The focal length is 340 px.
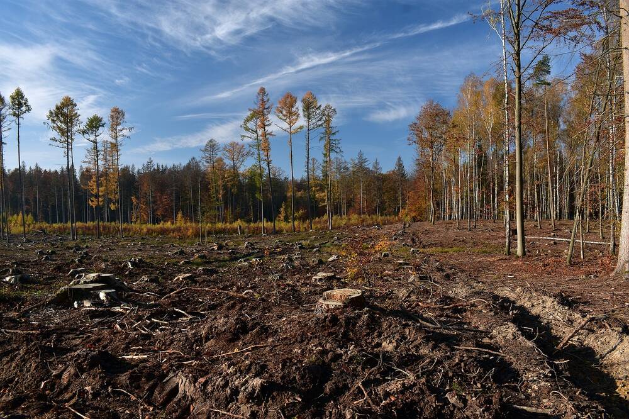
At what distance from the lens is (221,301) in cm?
669

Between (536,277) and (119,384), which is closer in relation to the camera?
(119,384)

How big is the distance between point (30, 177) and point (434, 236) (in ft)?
268

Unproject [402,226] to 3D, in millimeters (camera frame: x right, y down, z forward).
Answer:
(7149, 1399, 27547)

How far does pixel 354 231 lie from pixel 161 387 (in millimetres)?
20539

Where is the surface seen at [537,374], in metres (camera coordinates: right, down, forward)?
(2.19, 1.62, 3.35)

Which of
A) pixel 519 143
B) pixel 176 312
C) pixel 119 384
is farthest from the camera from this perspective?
pixel 519 143

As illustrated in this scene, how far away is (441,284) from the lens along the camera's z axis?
23.4ft

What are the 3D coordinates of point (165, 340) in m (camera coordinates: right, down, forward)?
(-2.07, 1.82, 4.74)

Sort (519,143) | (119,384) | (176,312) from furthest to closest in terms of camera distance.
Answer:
(519,143)
(176,312)
(119,384)

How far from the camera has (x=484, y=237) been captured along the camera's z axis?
714 inches

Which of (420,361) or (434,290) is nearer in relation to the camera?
(420,361)

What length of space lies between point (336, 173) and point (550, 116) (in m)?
30.5

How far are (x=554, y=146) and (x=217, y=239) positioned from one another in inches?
1053

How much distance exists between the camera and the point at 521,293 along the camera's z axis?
616 cm

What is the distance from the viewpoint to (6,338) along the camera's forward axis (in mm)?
5023

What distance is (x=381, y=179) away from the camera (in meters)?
54.1

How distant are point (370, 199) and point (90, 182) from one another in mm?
37436

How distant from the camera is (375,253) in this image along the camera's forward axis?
9.42 meters

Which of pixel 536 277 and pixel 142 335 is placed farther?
pixel 536 277

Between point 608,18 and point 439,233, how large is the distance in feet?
46.5

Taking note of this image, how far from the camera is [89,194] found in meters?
68.2

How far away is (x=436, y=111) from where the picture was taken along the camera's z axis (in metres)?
25.8
